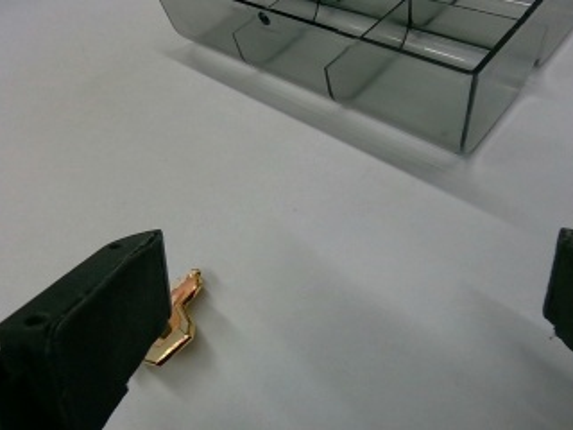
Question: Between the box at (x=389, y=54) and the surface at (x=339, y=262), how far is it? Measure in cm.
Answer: 7.1 cm.

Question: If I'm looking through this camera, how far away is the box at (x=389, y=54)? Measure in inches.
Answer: 4.8 in.

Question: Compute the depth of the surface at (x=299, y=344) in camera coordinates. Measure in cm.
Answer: 12.2 cm.

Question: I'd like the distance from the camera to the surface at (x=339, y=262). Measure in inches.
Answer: 5.3 in.

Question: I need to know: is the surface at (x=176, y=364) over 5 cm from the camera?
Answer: Yep.

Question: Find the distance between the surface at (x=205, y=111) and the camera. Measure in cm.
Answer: 20.2 cm.

